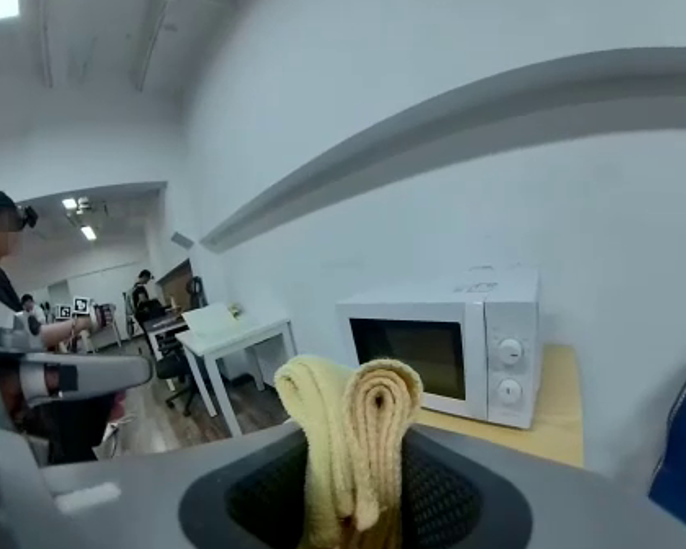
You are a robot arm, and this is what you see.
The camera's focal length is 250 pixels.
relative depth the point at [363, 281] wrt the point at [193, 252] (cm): -117.6
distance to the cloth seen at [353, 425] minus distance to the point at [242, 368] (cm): -224.9
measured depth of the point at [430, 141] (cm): 77.9
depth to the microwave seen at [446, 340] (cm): 42.0
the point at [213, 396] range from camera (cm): 204.7
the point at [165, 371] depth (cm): 191.4
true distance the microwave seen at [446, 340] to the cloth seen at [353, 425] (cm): 39.8
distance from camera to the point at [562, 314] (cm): 56.4
